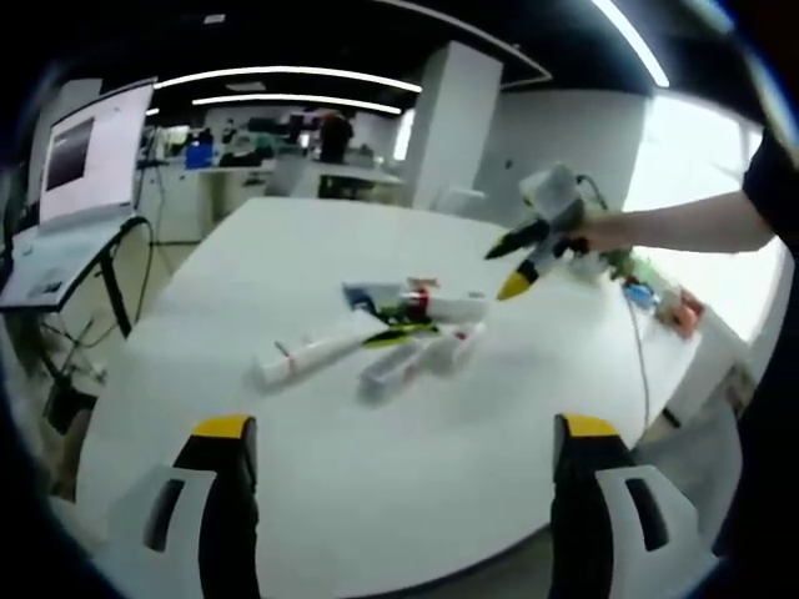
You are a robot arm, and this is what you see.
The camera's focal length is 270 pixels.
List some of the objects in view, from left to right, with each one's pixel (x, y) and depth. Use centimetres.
- white chair: [289, 171], 178.8 cm
- white tube: [316, 348], 28.3 cm
- white chair: [455, 201], 130.2 cm
- white tube: [473, 307], 43.9 cm

